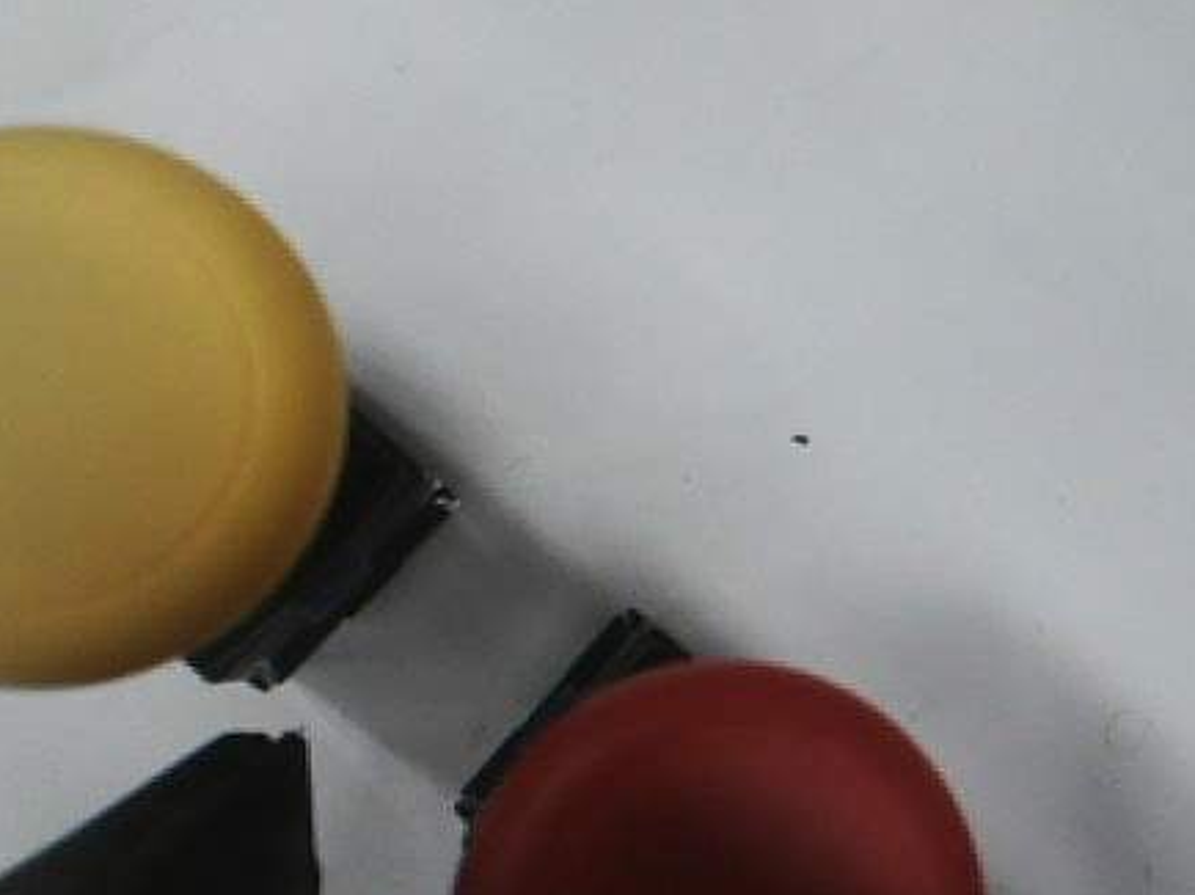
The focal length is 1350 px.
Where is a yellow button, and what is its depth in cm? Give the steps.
Location: (117, 373)
Opposite edges: (117, 139), (117, 673)
Apparent span = 673 − 139 = 534 px
Real span ≈ 3.7 cm
Depth = focal length × real span ÷ apparent span = 1350 × 3.7 ÷ 534 = 9.4 cm
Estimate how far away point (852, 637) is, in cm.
17.5
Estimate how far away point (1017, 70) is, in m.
0.184
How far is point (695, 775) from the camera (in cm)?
9.6
